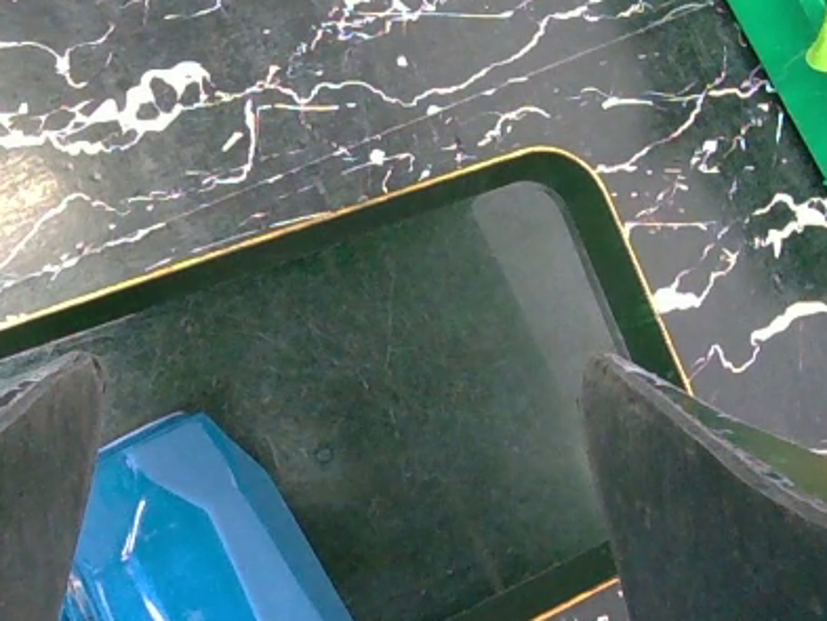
Should the end effector go left or right so it's aligned with the tray near (394, 346)?
right

Advance the TCP 0.19 meters along its approach direction: would it remain short of the tray near (394, 346)? Return a boolean.
false

